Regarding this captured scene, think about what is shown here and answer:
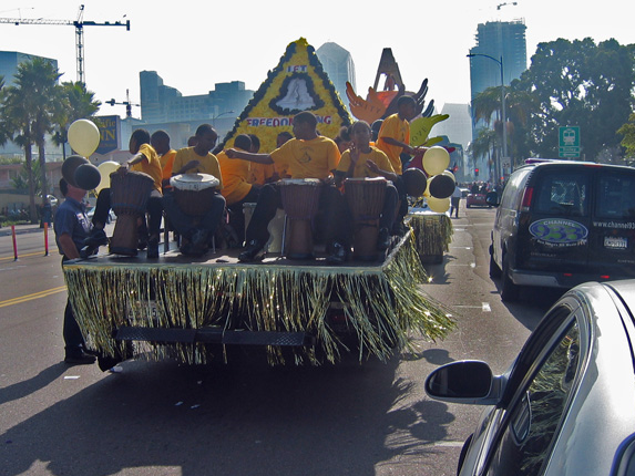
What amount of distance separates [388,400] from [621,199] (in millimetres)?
5217

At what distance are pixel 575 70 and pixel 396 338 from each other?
64.2 metres

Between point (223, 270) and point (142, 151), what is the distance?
2200 mm

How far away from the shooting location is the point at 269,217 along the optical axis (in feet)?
21.6

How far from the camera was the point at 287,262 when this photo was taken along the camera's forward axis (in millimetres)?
5935

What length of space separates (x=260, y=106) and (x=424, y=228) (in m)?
4.46

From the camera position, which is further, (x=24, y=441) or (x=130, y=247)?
(x=130, y=247)

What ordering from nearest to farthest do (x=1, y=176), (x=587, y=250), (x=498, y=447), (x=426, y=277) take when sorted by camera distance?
(x=498, y=447)
(x=426, y=277)
(x=587, y=250)
(x=1, y=176)

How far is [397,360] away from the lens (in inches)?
281

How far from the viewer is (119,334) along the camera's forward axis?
18.5ft

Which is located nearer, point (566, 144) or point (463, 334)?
point (463, 334)

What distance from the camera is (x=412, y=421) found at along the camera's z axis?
536cm

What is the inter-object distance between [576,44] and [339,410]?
214 ft

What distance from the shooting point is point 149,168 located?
7.28 m

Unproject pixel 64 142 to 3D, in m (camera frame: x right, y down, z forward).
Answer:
(-16.31, -6.19, 47.18)

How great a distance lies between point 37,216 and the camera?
4749cm

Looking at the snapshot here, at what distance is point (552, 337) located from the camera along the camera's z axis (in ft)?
7.91

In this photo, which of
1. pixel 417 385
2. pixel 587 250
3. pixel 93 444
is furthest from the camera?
pixel 587 250

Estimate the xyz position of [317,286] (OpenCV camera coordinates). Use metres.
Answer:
(0.00, 0.36, 5.54)

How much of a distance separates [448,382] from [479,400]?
0.12m

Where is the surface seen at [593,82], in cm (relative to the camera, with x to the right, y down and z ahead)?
(2349, -1326, 6387)

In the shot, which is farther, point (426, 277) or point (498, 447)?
point (426, 277)

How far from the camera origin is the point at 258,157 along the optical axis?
732 cm
